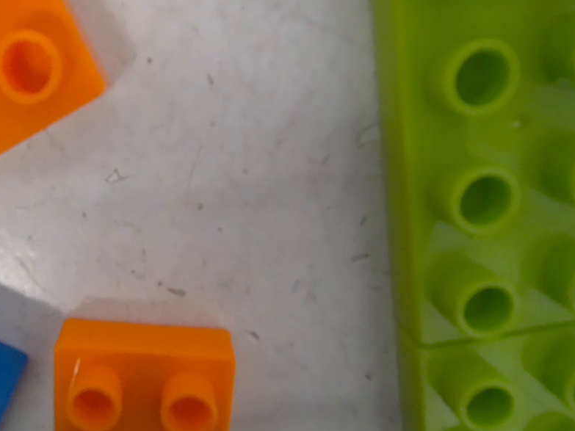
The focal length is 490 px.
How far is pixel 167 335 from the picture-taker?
86 millimetres

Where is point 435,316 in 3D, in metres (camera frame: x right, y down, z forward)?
(0.022, 0.015, 0.090)

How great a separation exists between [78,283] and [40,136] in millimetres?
26

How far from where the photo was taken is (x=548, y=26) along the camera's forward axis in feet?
0.264

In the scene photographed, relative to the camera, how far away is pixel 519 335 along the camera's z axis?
0.093 meters

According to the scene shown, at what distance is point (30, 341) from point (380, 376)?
0.220 feet

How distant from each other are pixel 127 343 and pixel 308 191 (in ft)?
0.130

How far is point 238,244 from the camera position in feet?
0.294

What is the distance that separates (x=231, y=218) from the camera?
88 millimetres

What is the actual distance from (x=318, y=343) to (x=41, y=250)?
54 millimetres

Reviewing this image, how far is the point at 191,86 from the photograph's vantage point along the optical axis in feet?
0.264

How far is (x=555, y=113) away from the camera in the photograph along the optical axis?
0.084 meters

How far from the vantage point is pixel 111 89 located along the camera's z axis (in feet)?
0.255

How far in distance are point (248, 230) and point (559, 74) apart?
0.048 metres

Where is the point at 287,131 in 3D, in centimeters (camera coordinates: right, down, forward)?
(-0.1, -1.3, 8.6)

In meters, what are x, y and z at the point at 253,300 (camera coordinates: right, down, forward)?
(-0.007, 0.015, 0.093)

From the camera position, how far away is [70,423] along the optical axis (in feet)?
0.260

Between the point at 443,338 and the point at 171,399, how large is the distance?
46 mm
